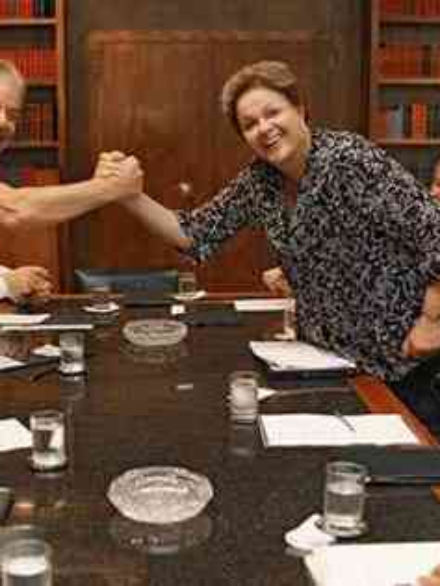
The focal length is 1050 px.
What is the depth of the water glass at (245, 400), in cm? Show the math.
Edge pixels: (243, 371), (242, 423)
Actual span ≈ 10.9 cm
Apparent span = √((243 - 242)² + (423 - 371)²) = 52 px
Distance = focal length × actual span / apparent span = 1050 × 10.9 / 52 = 220.1 cm
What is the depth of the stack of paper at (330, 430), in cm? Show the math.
Edge pixels: (259, 429), (413, 430)
Actual span ≈ 30.4 cm
Apparent span = √((413 - 259)² + (430 - 429)²) = 154 px
Distance = focal length × actual span / apparent span = 1050 × 30.4 / 154 = 207.3 cm
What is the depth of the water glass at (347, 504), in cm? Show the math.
Edge pixels: (345, 460), (343, 538)
Actual span ≈ 11.7 cm
Apparent span = √((345 - 343)² + (538 - 460)²) = 78 px
Distance = focal length × actual span / apparent span = 1050 × 11.7 / 78 = 157.5 cm
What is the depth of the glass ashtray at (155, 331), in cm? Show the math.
Edge pixels: (121, 332), (188, 332)
Actual span ≈ 19.5 cm
Apparent span = 188 - 121 = 67 px
Distance = focal length × actual span / apparent span = 1050 × 19.5 / 67 = 305.6 cm
